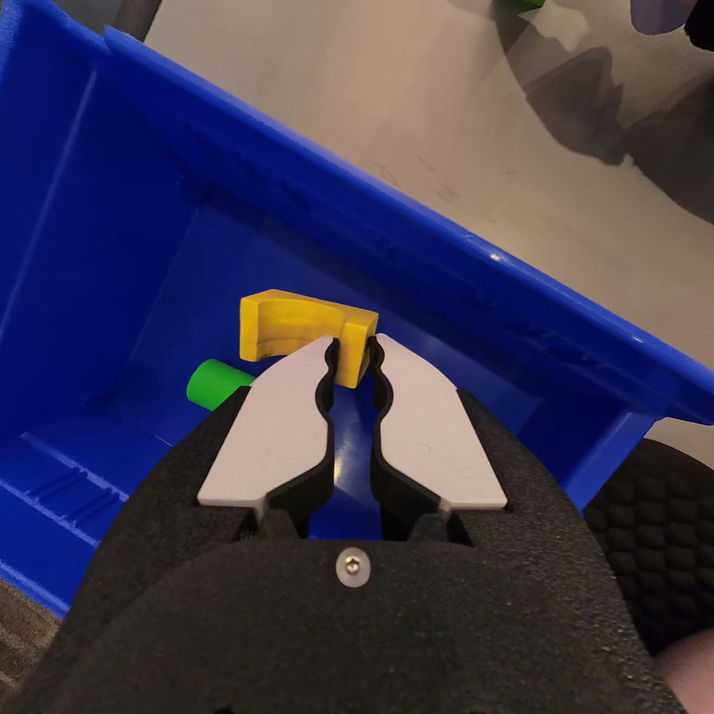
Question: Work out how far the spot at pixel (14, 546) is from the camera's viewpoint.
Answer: Roughly 0.136 metres

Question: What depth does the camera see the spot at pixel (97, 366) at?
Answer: Roughly 0.199 metres

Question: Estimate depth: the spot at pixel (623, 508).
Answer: Roughly 0.177 metres

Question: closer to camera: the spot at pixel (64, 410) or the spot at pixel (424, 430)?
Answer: The spot at pixel (424, 430)

